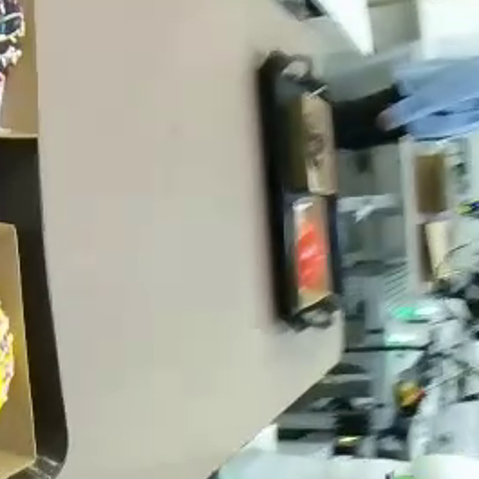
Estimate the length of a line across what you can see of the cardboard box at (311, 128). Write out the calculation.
Real span ≈ 15.1 cm
Opposite edges: (310, 94), (313, 192)
Apparent span = √((313 − 310)² + (192 − 94)²) = 98 px
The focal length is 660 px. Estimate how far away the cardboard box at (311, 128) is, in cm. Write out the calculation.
Distance = focal length × real span / apparent span = 660 × 15.1 / 98 = 101.7 cm
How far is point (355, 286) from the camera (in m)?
2.53
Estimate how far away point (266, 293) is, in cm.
88.8
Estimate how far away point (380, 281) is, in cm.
254.3
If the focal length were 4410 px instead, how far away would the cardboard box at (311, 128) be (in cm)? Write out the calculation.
Distance = focal length × real span / apparent span = 4410 × 15.1 / 98 = 679.5 cm
